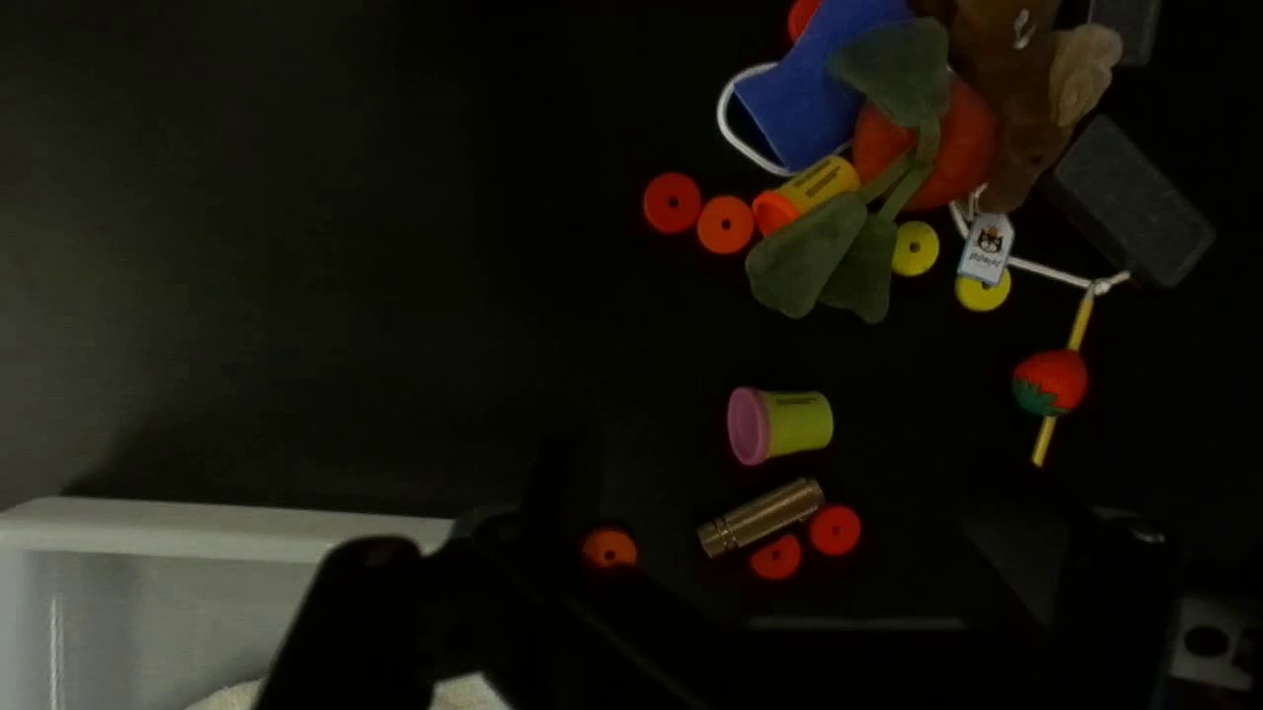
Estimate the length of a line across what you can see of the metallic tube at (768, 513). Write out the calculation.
True span ≈ 9.0 cm
Endpoints: (700, 546), (821, 489)
Span in pixels = √((821 - 700)² + (546 - 489)²) = 134 px
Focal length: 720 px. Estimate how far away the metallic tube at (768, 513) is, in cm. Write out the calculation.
Depth = focal length · true span / span in pixels = 720 · 9.0 / 134 = 48.4 cm
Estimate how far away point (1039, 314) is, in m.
0.498
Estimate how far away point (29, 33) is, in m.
0.378
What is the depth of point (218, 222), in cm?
41.0
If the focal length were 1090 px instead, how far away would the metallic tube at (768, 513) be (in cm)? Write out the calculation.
Depth = focal length · true span / span in pixels = 1090 · 9.0 / 134 = 73.2 cm
